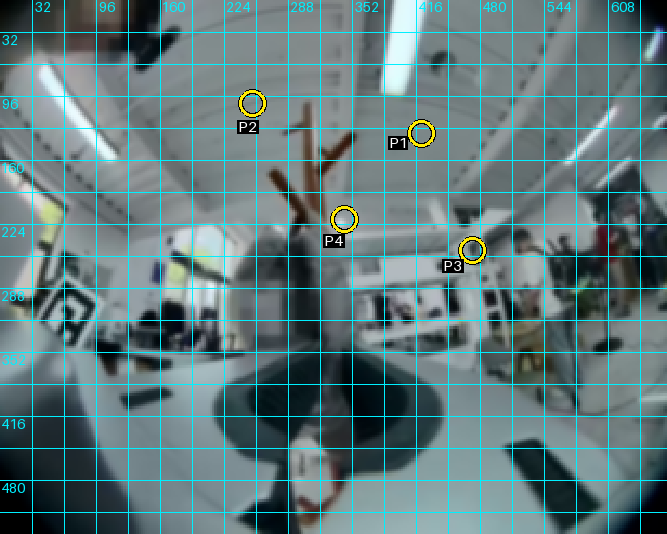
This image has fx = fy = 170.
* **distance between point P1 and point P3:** 3.36 m
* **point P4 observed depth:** 3.58 m
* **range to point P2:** 1.08 m
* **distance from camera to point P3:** 3.54 m
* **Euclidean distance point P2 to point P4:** 2.70 m
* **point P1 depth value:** 1.49 m
